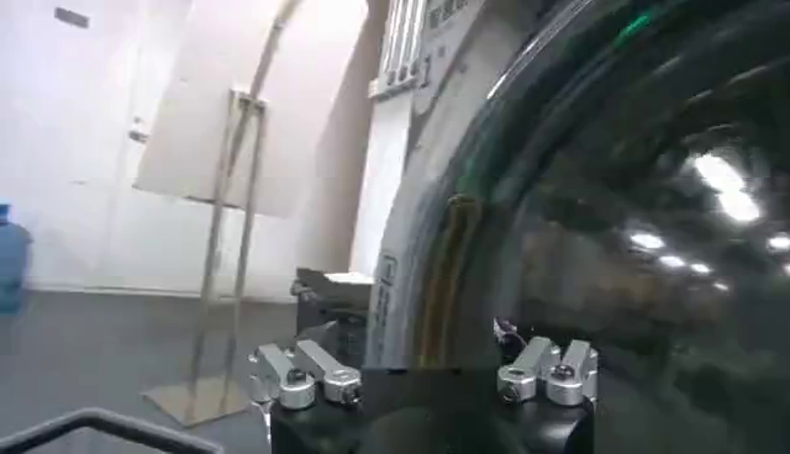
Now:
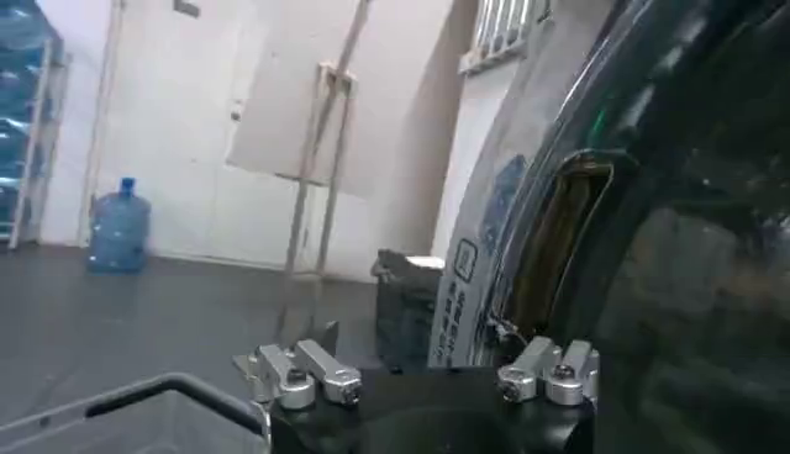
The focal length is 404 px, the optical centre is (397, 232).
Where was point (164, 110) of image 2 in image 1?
[46, 127]
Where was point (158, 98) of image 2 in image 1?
[38, 114]
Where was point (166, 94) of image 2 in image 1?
[47, 110]
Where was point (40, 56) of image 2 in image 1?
out of view
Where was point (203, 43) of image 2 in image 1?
[93, 57]
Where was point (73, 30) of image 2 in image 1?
out of view
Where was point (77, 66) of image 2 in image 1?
out of view
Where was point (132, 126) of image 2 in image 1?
[3, 145]
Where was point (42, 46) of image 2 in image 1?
out of view
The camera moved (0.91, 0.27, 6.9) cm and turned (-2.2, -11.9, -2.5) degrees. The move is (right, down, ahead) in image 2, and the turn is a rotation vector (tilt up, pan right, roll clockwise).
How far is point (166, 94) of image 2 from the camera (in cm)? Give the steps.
In image 1: (47, 110)
Lens distortion: small
Without the rotation = (47, 110) rotated by (2.2, 11.9, 2.5) degrees = (175, 99)
Shift in x = 175 − 166 = 9 px, too small to triangulate
Estimated depth ≈ 214.8 cm
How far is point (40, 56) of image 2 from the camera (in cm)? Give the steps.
In image 1: out of view, so can't triangulate
Estimated depth ≈ 181.3 cm
